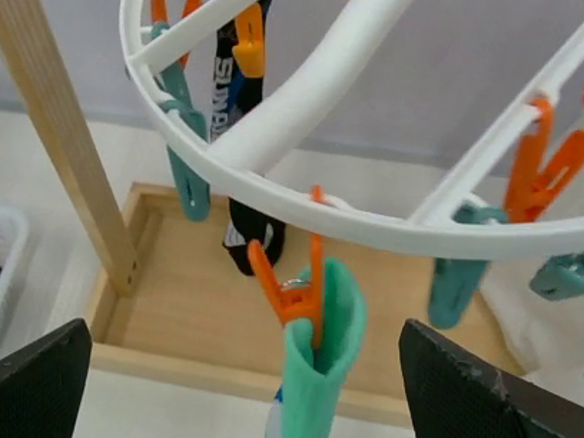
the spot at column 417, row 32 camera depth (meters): 0.684
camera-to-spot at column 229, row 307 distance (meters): 0.681
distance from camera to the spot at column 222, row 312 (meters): 0.676
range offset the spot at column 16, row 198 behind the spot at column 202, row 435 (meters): 0.165
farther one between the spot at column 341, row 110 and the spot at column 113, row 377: spot at column 341, row 110
